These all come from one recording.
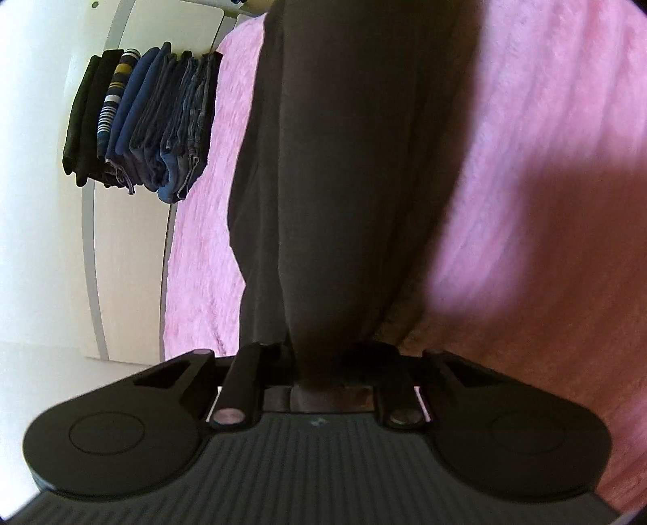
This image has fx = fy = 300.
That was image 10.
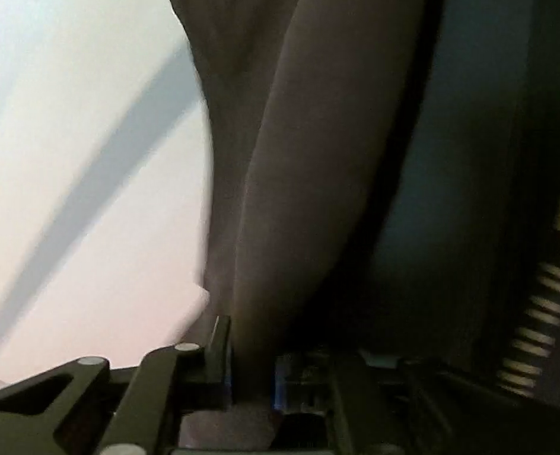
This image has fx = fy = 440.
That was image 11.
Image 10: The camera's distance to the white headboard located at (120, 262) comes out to 98.4 cm.
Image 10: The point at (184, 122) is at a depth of 54.4 cm.
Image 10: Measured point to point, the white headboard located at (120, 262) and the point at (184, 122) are 71.9 cm apart.
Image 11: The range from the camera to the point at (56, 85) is 34.2 cm.
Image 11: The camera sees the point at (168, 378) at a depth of 8.7 cm.
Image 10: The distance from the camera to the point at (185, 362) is 8.5 cm.
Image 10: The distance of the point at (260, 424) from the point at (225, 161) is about 45.4 cm.
